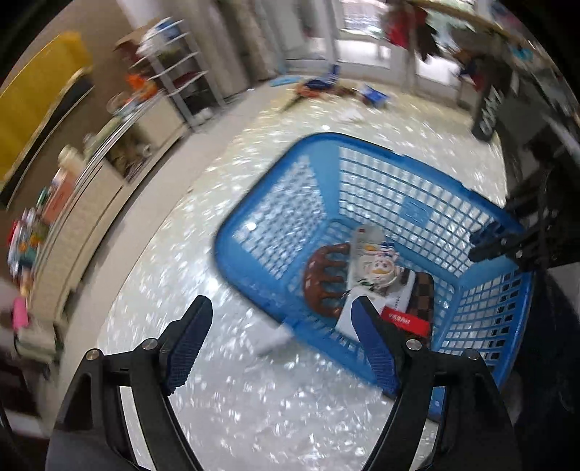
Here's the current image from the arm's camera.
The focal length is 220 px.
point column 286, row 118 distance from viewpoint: 48 cm
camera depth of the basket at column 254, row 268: 24 cm
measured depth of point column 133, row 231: 115 cm
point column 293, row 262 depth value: 31 cm
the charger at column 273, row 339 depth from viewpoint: 24 cm
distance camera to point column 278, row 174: 22 cm
